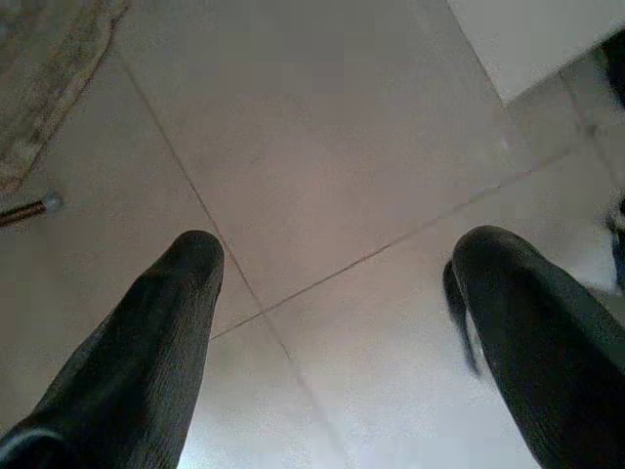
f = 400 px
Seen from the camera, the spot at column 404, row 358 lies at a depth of 64 centimetres.
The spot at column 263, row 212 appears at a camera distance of 67 centimetres.
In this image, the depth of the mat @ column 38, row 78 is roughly 73 centimetres.
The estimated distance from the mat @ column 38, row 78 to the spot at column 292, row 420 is 77 centimetres.
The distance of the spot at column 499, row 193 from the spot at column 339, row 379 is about 39 centimetres.
